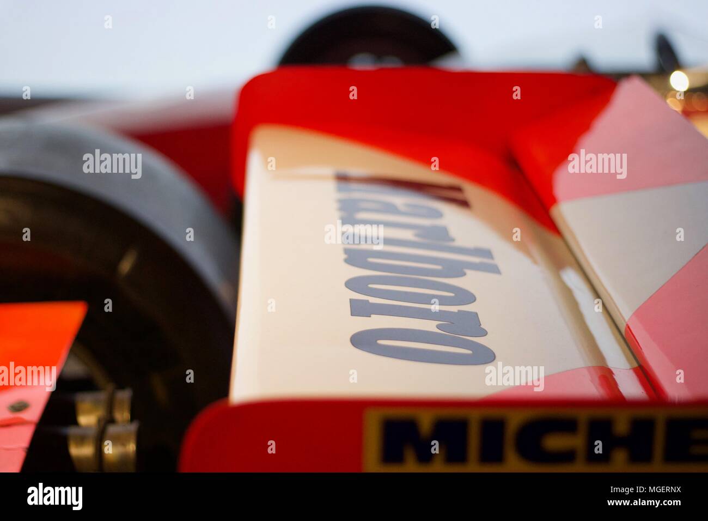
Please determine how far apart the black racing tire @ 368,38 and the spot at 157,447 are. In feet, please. around 6.1 feet
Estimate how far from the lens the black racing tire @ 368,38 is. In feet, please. around 11.6 feet
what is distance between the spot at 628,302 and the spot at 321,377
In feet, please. around 1.9 feet
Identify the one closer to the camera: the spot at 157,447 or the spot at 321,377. the spot at 321,377
